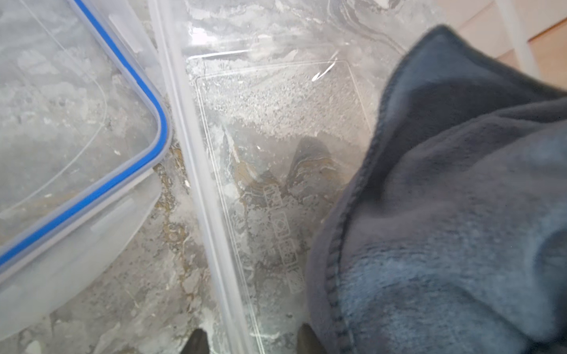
1. Is the spot at (x=71, y=311) more than 15 cm from where the picture was taken? (Y/N)
N.
2. What's the depth of the spot at (x=23, y=127) in this frame? Measure in centimeters. No need to be exact.
11 cm.
3. closer one? the blue-rimmed lid near (x=4, y=110) / the spot at (x=367, y=109)
The blue-rimmed lid near (x=4, y=110).
4. Guess how far the spot at (x=42, y=256) is from the lens. Measure in centimeters. No need to be exact.
10 cm.
5. Taking depth into account, what's the distance between the blue-rimmed lid near (x=4, y=110) and the spot at (x=8, y=19)? Measure in centimeters. No need to be exact.
4 cm.
